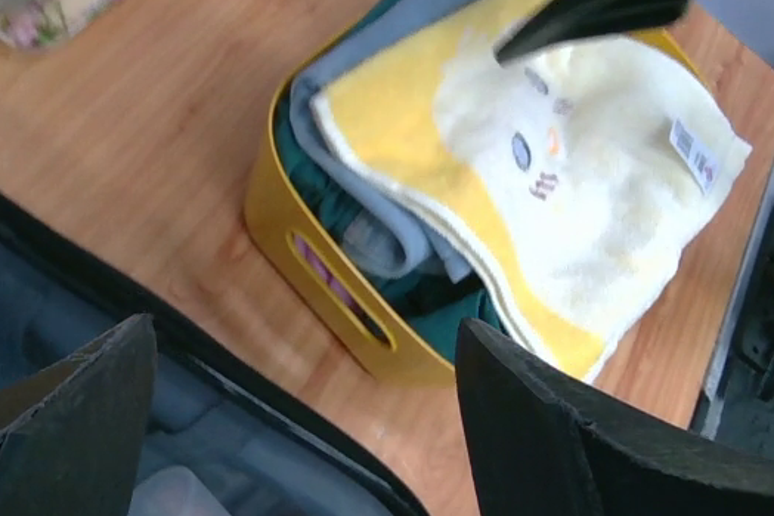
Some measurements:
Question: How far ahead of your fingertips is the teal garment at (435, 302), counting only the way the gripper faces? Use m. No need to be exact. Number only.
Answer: 0.10

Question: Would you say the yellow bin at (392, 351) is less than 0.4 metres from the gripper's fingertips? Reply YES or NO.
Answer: YES

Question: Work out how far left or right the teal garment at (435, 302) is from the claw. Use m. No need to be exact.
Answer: right 0.06

